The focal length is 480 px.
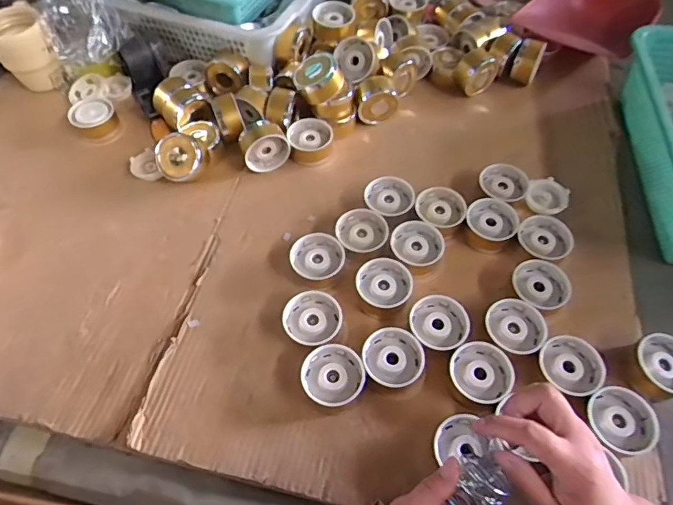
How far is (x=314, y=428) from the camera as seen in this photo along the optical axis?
513 mm

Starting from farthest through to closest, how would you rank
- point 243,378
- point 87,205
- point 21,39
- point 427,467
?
point 21,39
point 87,205
point 243,378
point 427,467

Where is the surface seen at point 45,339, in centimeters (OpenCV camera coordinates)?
(-34.4, 10.3, 56.7)

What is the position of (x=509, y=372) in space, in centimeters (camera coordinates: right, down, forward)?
(18.4, 12.7, 51.0)

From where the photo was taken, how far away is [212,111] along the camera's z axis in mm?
697

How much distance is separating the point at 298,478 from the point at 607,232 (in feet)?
1.573

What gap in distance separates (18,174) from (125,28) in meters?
0.268

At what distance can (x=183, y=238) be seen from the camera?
0.641m

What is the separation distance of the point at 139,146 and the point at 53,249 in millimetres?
198

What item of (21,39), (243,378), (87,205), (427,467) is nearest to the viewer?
(427,467)

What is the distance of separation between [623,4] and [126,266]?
0.696 meters

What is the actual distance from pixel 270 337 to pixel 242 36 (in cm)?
45.3

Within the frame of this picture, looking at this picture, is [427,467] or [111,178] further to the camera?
[111,178]

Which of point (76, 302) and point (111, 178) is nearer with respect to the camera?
point (76, 302)

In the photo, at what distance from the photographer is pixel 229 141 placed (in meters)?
0.706

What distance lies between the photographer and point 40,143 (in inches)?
28.67

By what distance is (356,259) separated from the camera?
2.035 ft

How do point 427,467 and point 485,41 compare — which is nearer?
point 427,467

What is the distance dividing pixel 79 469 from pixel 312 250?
0.346 m

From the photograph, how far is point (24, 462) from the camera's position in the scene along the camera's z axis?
0.504 meters

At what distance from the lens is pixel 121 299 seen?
0.596m

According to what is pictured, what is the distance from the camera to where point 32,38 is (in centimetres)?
73.9

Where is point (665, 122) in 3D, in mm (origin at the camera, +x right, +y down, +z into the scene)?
(344, -136, 504)
